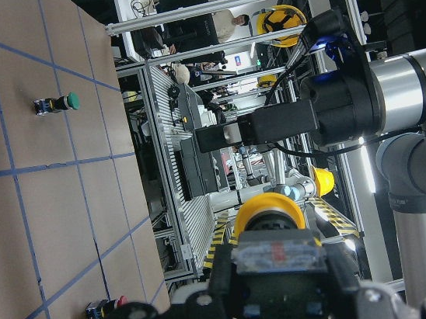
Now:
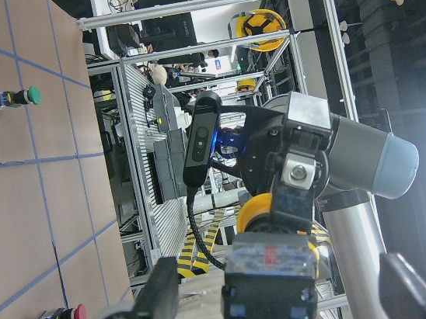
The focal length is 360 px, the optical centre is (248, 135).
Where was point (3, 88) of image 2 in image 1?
[44, 95]
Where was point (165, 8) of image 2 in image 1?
[187, 11]
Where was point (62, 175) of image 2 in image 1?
[99, 175]
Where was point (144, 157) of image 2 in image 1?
[172, 156]
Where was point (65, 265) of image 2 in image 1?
[106, 260]
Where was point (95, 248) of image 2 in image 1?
[131, 244]
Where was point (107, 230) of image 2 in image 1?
[141, 226]
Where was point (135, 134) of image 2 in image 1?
[162, 133]
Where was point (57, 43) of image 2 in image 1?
[89, 49]
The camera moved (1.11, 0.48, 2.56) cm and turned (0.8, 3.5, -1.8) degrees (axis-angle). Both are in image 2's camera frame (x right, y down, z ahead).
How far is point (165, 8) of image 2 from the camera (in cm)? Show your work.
Match in image 1: (187, 11)
Lens distortion: small
Without the rotation = (187, 11) rotated by (-0.8, -3.5, 1.8) degrees = (168, 13)
Disparity in y = 13 − 8 = 5 px, too small to triangulate
Estimated depth ≈ 130.2 cm
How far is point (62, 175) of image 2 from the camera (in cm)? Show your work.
Match in image 1: (99, 175)
Lens distortion: small
Without the rotation = (99, 175) rotated by (-0.8, -3.5, 1.8) degrees = (71, 176)
Disparity in x = 71 − 62 = 9 px, too small to triangulate
Estimated depth ≈ 92.4 cm
